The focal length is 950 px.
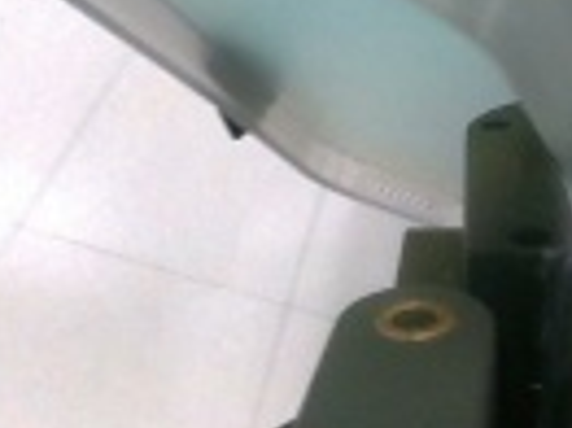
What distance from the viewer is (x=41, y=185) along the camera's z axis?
36.3 cm

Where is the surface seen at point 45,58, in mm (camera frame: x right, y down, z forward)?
(-91, -61, 417)

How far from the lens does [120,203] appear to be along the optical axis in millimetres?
365

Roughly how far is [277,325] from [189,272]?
3.6 centimetres

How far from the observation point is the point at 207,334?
328 millimetres

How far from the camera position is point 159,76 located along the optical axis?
426mm

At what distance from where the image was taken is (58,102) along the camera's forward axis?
39.9cm

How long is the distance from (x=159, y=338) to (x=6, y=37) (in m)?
0.16

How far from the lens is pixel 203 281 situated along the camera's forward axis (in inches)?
13.61

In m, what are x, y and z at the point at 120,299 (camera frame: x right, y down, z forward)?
(-0.052, 0.028, 0.332)

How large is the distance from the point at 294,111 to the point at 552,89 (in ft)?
0.34

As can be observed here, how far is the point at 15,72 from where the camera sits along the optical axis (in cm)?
40.5

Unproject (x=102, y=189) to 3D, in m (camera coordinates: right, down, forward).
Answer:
(-0.063, -0.008, 0.369)

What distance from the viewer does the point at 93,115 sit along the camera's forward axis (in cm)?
39.7

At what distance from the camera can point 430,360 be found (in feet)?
0.25
